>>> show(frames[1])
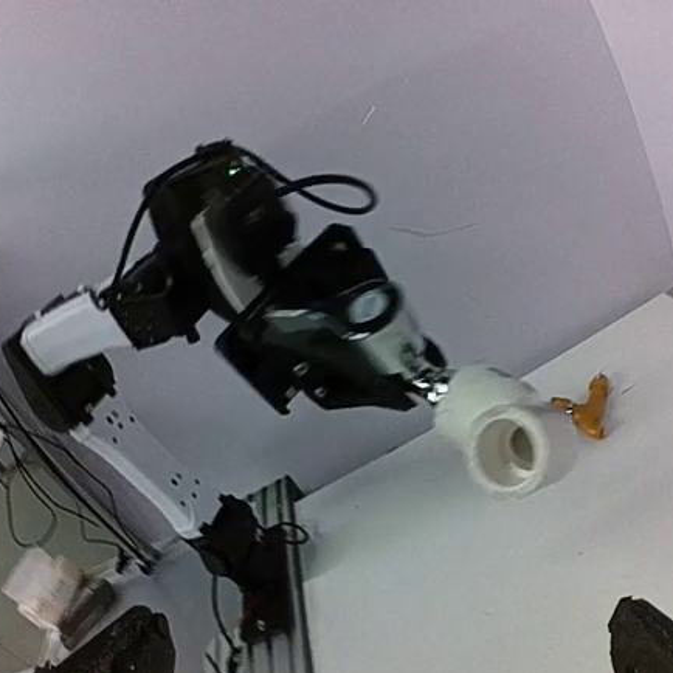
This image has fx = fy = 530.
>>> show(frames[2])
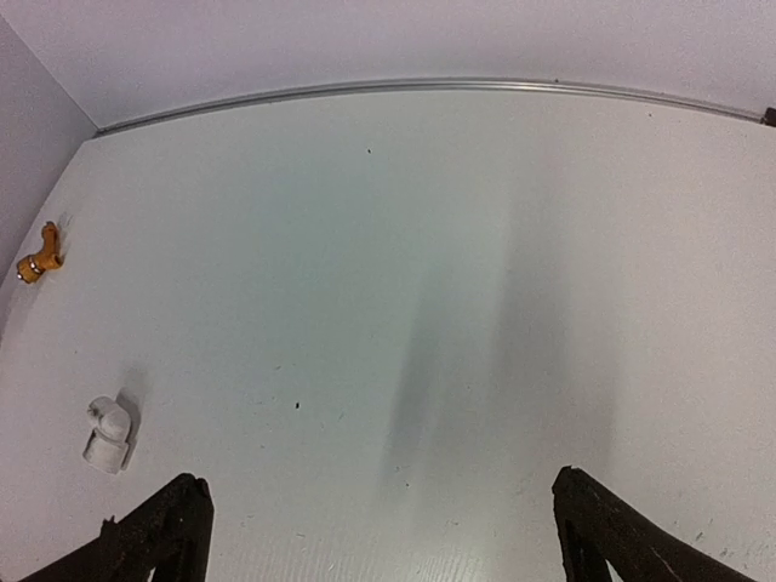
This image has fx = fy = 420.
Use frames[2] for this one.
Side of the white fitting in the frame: left.
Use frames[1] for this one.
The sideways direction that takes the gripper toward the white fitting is right.
